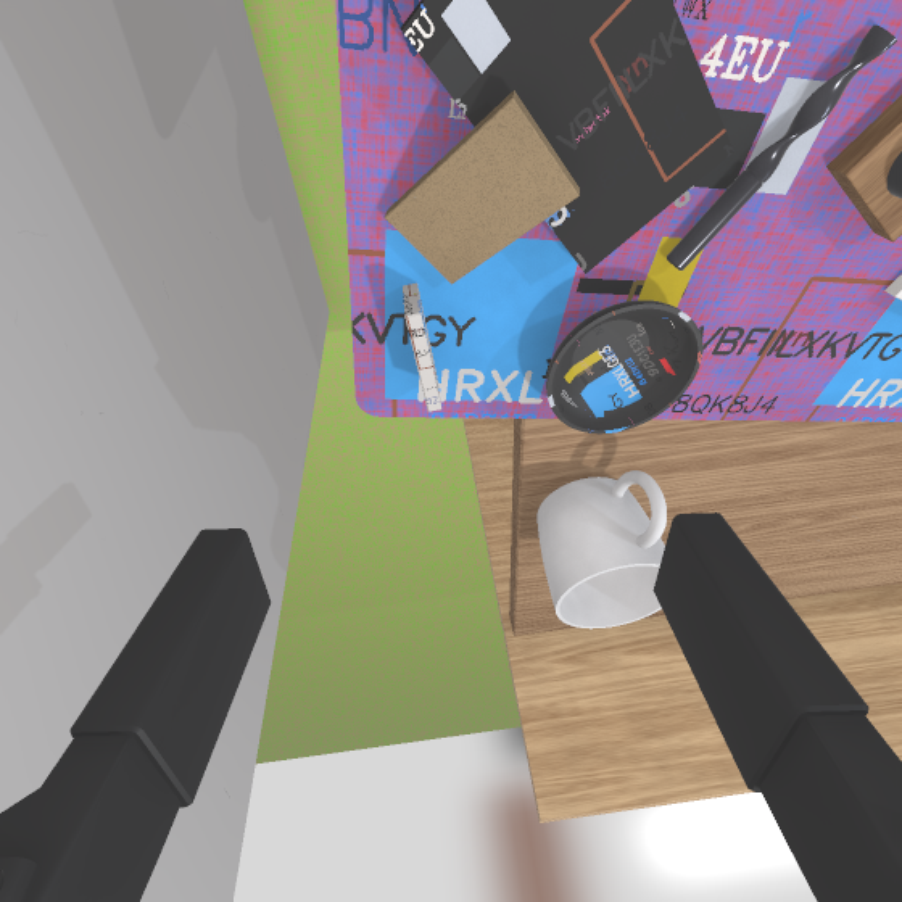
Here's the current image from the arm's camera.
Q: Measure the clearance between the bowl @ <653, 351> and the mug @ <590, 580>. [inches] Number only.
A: 1.7
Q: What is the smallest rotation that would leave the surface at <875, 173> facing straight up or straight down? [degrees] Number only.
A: 0
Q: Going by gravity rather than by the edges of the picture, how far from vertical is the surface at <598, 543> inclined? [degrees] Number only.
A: 1
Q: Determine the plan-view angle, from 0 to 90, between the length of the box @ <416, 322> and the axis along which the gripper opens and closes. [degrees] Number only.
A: 83
